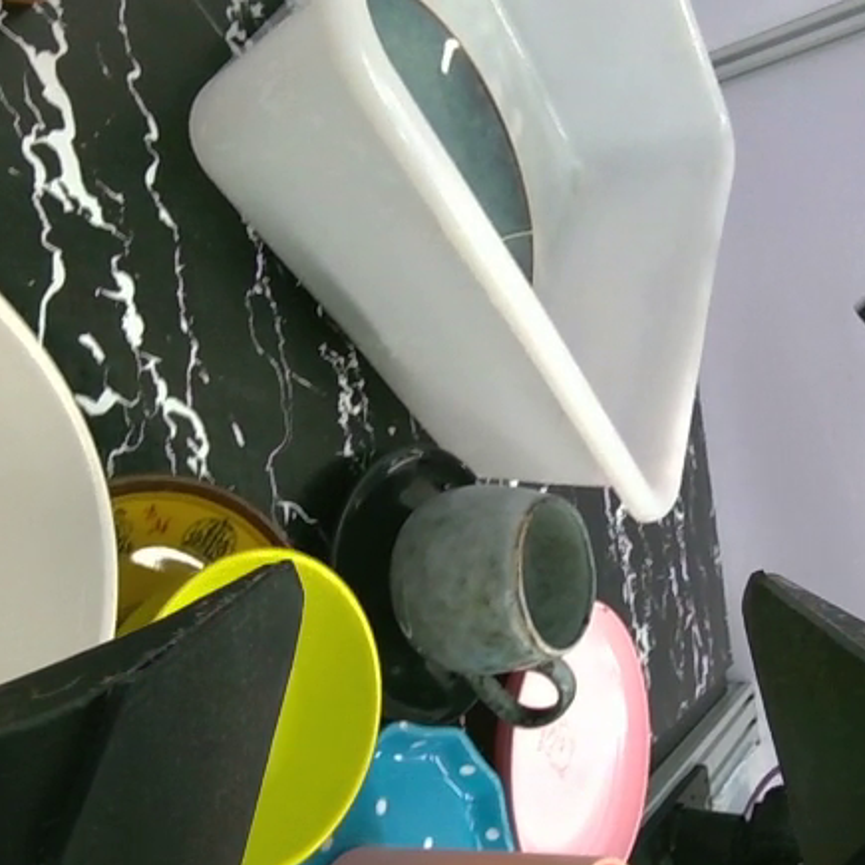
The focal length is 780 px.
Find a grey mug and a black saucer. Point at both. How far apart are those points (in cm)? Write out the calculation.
Grey mug: at (490, 561), depth ≈ 35.2 cm
Black saucer: at (420, 691), depth ≈ 39.8 cm
Offset in the image plane ≈ 8.1 cm
Depth offset = 39.8 − 35.2 = 4.6 cm
Total distance = √(offset in the image plane² + depth offset²) = √(8.1² + 4.6²) = 9.3 cm
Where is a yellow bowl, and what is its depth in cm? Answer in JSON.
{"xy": [327, 726], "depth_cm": 31.4}
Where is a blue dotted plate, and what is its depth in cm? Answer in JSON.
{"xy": [428, 794], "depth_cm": 40.4}
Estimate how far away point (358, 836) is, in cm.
36.0
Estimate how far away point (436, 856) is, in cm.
32.7
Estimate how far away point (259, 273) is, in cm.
35.6
